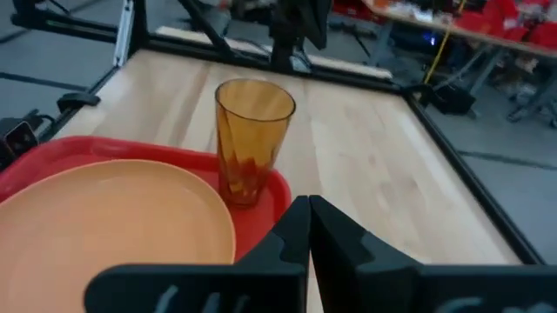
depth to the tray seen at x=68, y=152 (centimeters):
38.0
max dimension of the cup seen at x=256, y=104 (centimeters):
14.5
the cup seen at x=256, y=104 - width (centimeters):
7.2
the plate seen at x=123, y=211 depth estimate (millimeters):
331
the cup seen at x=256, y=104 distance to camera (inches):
13.2
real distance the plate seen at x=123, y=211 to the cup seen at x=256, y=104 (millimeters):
203
